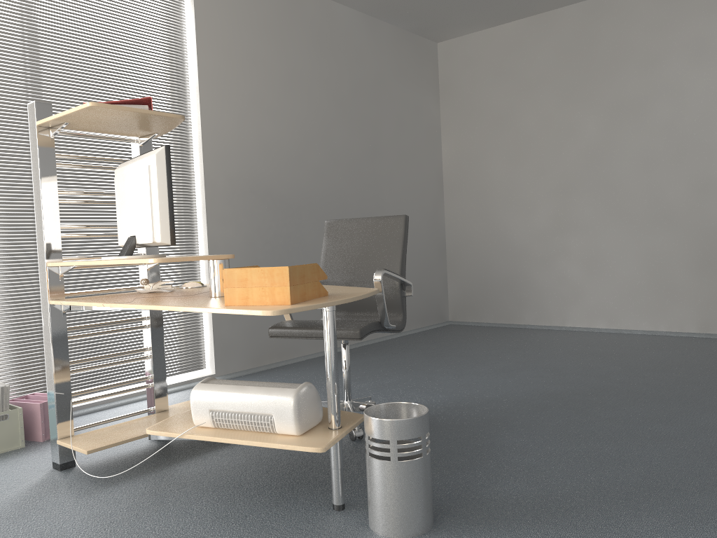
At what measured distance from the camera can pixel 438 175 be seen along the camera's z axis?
657 cm

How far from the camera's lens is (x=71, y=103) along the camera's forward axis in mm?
3640

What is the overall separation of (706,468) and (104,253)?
331 cm

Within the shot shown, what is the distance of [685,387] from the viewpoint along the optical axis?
353 centimetres

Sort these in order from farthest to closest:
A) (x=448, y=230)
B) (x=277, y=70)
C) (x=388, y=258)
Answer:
(x=448, y=230) → (x=277, y=70) → (x=388, y=258)

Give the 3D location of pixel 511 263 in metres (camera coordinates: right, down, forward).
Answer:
(1.53, -0.06, 6.20)

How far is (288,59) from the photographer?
16.0ft

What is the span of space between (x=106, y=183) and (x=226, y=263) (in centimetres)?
186

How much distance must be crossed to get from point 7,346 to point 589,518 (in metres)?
2.99

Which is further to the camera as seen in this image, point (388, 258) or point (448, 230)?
point (448, 230)

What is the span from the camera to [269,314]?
5.69ft

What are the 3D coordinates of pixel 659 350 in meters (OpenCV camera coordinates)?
(2.25, 0.61, 4.65)

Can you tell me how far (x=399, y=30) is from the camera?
238 inches

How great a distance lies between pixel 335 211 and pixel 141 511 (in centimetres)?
343

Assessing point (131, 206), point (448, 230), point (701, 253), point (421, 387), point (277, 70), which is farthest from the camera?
point (448, 230)

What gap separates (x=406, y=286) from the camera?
10.4 ft

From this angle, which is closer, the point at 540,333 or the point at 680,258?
the point at 680,258

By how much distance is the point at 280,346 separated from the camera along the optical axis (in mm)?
4792

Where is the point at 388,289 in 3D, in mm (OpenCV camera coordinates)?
(152, 106, 3173)

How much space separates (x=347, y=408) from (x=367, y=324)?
1.79 ft

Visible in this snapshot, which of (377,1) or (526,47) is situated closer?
(377,1)

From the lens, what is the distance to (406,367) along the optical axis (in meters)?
4.48

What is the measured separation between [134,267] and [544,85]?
13.5 ft
